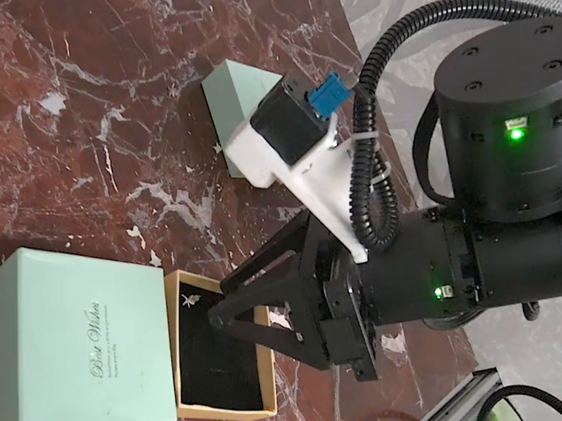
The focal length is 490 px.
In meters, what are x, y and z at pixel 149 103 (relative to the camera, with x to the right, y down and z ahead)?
(-0.111, -0.081, 0.416)

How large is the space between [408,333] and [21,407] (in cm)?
48.2

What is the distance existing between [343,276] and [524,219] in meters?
0.08

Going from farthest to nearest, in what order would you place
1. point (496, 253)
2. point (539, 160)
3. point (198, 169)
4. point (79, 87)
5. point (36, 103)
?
point (198, 169) > point (79, 87) > point (36, 103) > point (496, 253) > point (539, 160)

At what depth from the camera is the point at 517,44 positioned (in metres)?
0.22

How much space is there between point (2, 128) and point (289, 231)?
0.19 meters

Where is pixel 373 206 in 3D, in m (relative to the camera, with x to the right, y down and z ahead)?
(0.046, 0.000, 0.261)

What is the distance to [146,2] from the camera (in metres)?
0.46

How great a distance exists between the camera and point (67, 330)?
9.73 inches

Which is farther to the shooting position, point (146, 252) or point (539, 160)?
point (146, 252)

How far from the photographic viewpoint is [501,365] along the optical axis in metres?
0.76

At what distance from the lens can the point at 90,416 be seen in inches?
9.34

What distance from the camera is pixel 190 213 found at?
40.3 cm

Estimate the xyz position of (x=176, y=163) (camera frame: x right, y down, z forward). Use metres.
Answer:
(-0.089, -0.035, 0.413)

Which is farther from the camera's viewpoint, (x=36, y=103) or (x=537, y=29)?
(x=36, y=103)

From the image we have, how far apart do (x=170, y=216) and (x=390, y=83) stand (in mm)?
576

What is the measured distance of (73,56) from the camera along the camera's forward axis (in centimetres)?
37.3

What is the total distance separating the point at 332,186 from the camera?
0.25m

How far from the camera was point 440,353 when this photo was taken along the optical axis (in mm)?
652

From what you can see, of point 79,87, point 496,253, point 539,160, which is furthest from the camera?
point 79,87

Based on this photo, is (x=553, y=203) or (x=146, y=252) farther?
(x=146, y=252)

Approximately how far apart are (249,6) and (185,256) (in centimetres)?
34.9

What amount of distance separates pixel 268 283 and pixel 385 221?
0.07m
